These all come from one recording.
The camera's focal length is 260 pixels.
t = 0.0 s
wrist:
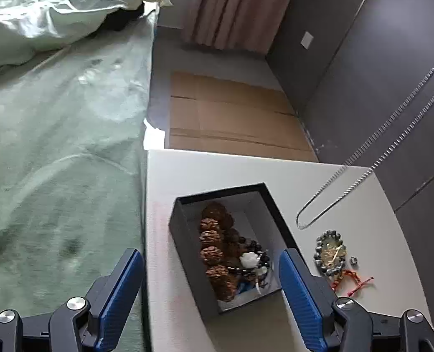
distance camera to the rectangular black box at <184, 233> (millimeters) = 233
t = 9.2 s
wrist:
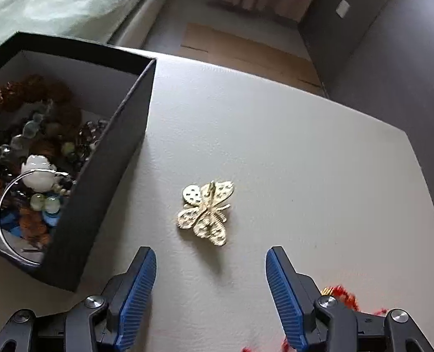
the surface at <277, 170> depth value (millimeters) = 183
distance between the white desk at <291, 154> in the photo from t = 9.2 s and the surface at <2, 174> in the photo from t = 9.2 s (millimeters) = 194
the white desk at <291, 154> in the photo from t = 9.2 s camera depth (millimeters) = 195
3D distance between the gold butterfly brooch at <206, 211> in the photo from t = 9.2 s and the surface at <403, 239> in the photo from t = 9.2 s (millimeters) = 185
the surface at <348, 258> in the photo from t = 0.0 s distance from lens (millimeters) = 320
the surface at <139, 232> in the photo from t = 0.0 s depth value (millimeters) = 273
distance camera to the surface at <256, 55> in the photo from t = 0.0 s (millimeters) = 1709
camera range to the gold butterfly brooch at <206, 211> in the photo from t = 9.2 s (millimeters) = 148
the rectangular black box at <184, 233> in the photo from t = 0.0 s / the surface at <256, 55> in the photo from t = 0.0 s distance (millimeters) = 1775
